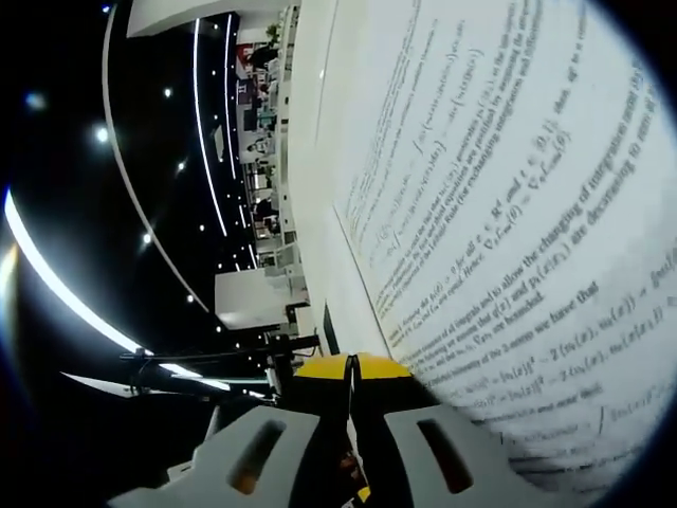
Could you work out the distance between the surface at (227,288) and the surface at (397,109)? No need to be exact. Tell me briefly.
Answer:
Somewhere around 491 cm.
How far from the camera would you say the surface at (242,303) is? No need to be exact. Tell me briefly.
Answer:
Around 406 cm.
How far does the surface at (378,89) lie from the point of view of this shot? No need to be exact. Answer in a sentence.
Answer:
Its depth is about 8 cm.
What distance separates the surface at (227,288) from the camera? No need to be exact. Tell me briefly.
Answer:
Looks like 422 cm.
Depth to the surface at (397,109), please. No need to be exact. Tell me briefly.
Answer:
Looks like 7 cm.
